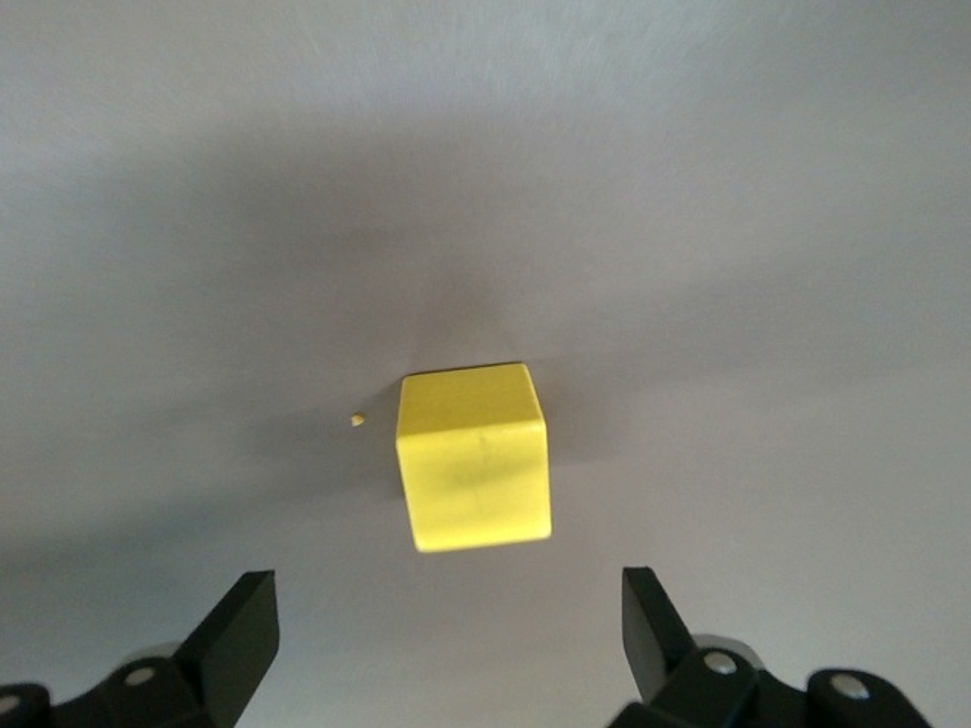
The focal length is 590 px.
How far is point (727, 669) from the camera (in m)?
0.102
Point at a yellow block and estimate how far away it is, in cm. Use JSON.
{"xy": [474, 461], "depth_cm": 18.8}
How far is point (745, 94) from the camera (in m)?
0.199
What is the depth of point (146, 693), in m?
0.098
